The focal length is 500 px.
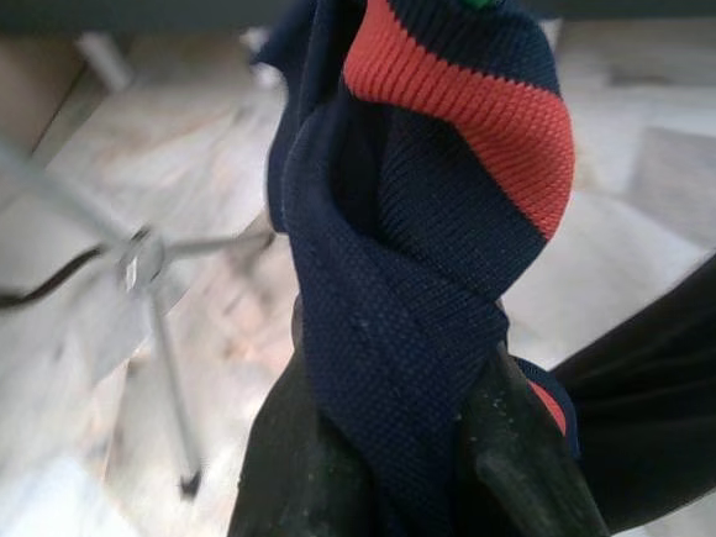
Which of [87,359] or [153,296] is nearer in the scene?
[153,296]

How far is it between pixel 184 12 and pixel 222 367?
62.7 cm

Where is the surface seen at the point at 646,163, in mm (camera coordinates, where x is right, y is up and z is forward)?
(518, 188, 899)

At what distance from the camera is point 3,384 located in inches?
32.91

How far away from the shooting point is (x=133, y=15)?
2.935 feet

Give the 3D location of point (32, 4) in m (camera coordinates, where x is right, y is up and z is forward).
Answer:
(-0.594, 0.483, 0.900)

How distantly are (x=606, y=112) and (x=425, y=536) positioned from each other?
3.510ft

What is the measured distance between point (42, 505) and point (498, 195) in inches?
36.13

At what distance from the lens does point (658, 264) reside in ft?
2.678

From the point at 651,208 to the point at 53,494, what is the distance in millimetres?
1081

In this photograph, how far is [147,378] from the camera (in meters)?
0.802

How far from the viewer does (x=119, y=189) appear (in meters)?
1.011

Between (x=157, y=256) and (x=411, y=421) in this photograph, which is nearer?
(x=411, y=421)

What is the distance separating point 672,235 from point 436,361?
936 mm

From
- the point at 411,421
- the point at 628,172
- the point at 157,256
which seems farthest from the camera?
the point at 628,172

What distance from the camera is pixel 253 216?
3.052 ft

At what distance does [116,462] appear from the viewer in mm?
745

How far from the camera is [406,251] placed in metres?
0.063

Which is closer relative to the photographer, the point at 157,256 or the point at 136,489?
the point at 157,256

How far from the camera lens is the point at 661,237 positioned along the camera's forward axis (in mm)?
835

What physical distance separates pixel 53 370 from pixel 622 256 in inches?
38.85

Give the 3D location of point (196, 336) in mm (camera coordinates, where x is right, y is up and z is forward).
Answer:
(-271, -115, 824)

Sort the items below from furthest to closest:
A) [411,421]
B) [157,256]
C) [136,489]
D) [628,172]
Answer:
[628,172]
[136,489]
[157,256]
[411,421]
